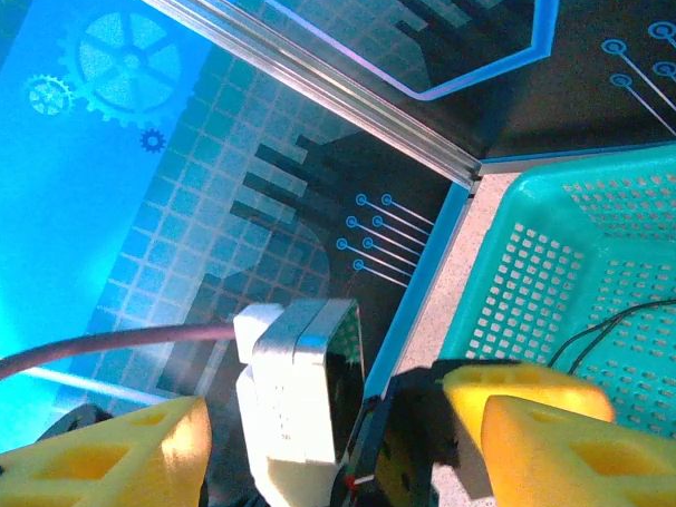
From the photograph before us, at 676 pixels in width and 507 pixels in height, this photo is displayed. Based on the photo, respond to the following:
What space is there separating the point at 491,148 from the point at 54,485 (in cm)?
65.1

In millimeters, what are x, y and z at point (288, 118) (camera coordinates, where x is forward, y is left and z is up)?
(611, 70, 189)

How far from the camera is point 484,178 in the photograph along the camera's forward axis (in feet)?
2.07

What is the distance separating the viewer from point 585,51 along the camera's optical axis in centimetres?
35.8

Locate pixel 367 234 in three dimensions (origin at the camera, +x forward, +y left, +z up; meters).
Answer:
(0.675, -0.045, 0.029)

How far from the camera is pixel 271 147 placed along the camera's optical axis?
60.8 centimetres

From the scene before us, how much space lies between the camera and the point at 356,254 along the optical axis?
0.67m

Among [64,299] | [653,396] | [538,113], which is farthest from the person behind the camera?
[64,299]

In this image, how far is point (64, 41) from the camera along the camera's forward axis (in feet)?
1.68

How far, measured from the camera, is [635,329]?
35.8 centimetres

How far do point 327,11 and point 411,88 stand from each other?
144mm

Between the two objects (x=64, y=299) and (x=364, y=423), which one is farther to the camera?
(x=64, y=299)

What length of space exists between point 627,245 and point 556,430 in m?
0.39

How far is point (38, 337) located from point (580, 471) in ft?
2.08

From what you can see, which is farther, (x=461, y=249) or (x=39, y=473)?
(x=461, y=249)

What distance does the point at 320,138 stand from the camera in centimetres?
63.1

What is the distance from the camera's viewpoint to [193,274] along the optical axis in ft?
1.95

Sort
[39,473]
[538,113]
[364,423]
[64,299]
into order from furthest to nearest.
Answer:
[64,299]
[538,113]
[364,423]
[39,473]

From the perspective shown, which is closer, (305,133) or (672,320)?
(672,320)

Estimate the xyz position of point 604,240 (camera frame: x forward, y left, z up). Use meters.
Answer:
(0.402, -0.247, 0.012)

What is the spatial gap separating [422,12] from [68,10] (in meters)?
0.41

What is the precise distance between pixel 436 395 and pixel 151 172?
1.631 feet

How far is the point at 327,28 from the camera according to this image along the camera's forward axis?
1.649 feet
